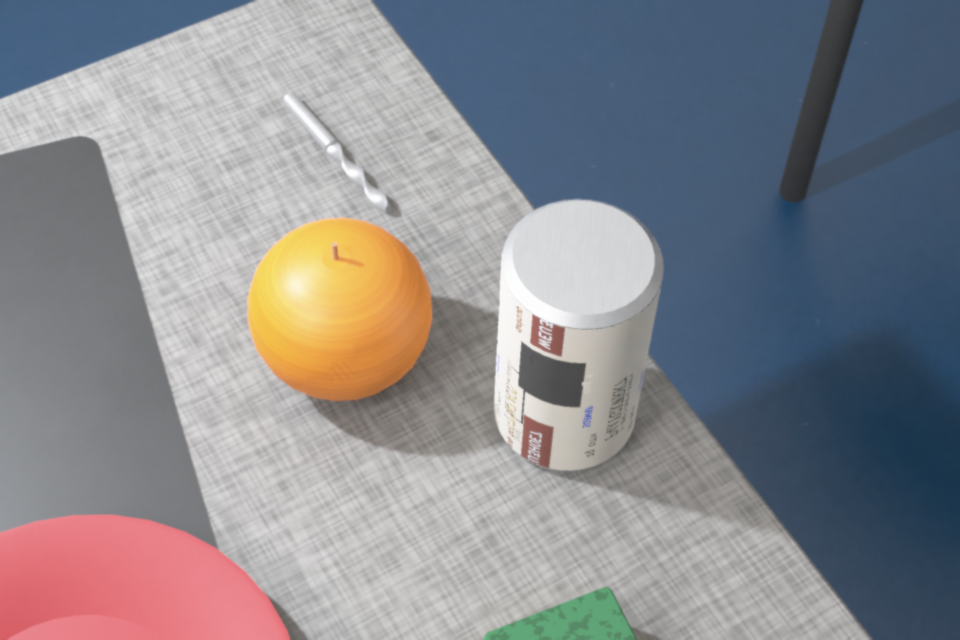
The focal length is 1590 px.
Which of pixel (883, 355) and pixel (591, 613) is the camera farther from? pixel (883, 355)
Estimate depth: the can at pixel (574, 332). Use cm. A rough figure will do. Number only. 63
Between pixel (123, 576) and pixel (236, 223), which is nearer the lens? pixel (123, 576)
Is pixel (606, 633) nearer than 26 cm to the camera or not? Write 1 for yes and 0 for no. 0
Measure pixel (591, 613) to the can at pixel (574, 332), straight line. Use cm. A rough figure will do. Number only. 12
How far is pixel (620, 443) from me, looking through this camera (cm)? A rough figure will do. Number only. 72
